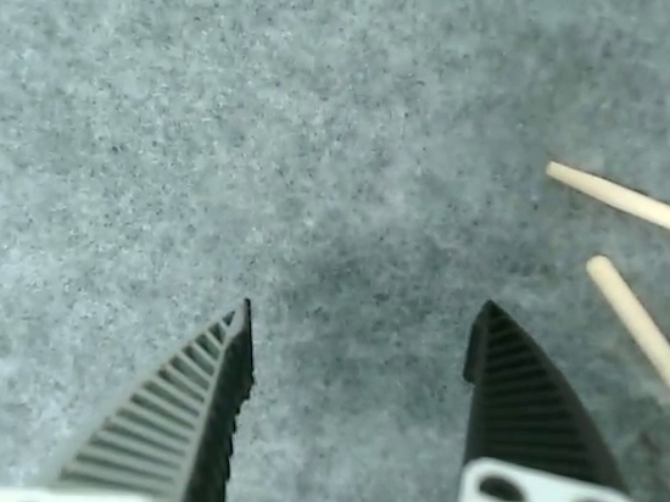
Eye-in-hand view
I'd like the distance from the camera to the spot at pixel (554, 106). In m, please. Just the number.
Answer:
0.163
Check whether the spot at pixel (435, 101) lies at a greater depth than the spot at pixel (211, 381). Answer yes or no.
Answer:
yes
distance from camera to the spot at pixel (278, 477)? In m, please. Just the number.
Answer:
0.164
Tell me the distance from the camera to the spot at pixel (547, 191). In m, please. Just the number.
Answer:
0.162
how far away is the spot at pixel (554, 106) from the spot at pixel (435, 101)
In m, please. Just the number.
Answer:
0.034
Tell me how far it is between the spot at pixel (211, 381) and the spot at pixel (547, 191). In m, please. Just the number.
Answer:
0.111
